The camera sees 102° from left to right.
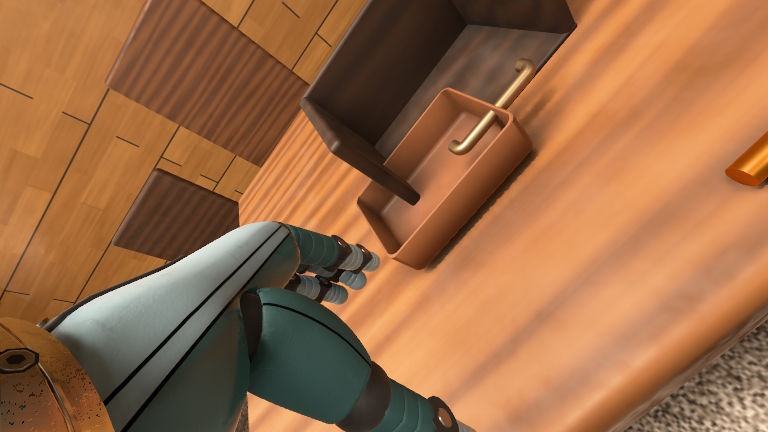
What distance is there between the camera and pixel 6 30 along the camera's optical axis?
1.611 metres

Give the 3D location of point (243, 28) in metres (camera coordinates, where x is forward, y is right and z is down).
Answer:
(1.972, -0.878, -1.172)

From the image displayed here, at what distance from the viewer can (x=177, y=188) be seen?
1.403 meters

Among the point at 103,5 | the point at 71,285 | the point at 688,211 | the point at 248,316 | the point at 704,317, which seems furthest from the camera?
the point at 71,285

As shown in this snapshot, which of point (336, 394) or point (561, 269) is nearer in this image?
point (336, 394)

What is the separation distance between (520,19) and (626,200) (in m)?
0.234

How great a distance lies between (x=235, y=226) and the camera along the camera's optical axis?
160.4 centimetres

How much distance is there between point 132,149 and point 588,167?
2.624 metres

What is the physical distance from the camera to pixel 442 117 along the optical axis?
0.347m

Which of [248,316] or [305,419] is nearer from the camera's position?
[248,316]

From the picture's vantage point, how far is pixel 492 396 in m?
0.228

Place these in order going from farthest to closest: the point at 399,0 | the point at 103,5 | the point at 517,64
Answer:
the point at 103,5 → the point at 399,0 → the point at 517,64

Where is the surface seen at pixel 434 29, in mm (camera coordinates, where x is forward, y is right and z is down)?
(420, 67, -248)

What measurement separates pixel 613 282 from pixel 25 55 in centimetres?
269.0

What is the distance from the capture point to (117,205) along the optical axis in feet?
7.322

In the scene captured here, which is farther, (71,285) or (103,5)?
(71,285)

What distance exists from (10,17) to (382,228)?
2480 mm

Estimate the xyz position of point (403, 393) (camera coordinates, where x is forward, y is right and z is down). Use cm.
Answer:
(9.3, 0.6, 5.2)

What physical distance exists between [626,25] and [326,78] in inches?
12.22

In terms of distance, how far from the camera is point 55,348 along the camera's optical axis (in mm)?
45

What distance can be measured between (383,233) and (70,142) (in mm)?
2565

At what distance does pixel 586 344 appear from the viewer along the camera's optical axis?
0.662 feet

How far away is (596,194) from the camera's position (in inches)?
9.19
